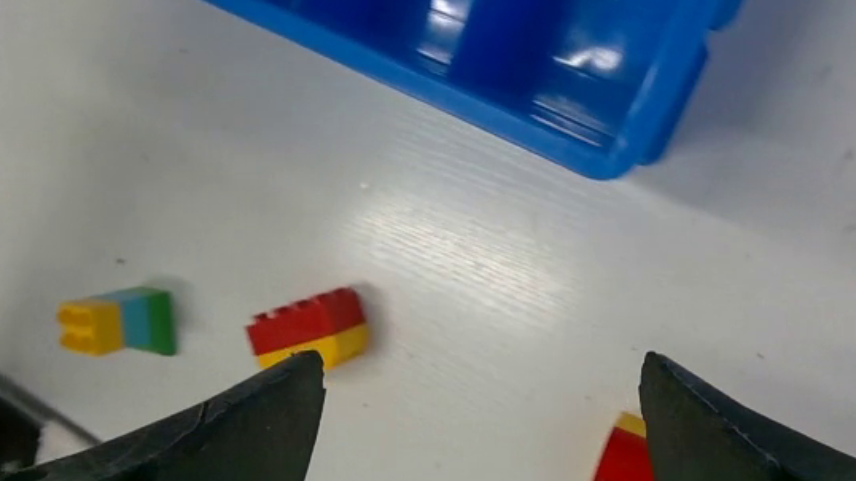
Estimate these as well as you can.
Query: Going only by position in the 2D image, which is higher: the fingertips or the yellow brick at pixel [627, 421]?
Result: The fingertips.
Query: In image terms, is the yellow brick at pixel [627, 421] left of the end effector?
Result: No.
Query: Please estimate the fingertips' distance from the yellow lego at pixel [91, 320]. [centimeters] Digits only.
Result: 34.4
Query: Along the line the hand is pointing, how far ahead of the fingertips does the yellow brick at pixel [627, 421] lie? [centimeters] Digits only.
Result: 7.0
